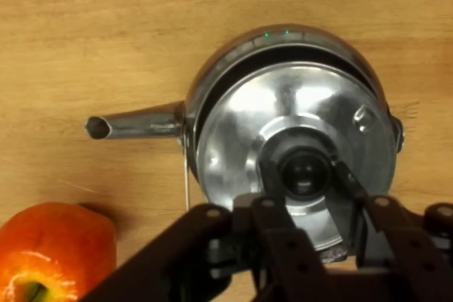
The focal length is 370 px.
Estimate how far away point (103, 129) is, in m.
0.186
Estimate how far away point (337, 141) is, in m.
0.171
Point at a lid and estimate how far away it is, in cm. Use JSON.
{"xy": [290, 101], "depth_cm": 16.7}
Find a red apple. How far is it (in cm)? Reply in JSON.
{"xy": [48, 261], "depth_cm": 20.0}
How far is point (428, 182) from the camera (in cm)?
27.4
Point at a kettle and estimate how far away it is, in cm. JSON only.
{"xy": [280, 36], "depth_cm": 17.2}
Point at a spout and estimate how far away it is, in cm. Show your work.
Position in the image: (145, 122)
Opposite edges: (133, 110), (135, 138)
Size in the image = √((135 − 133)² + (138 − 110)²) = 28 px
Physical size ≈ 1.4 cm
Distance from the camera = focal length × physical size ÷ size in the image = 370 × 1.4 ÷ 28 = 18.5 cm
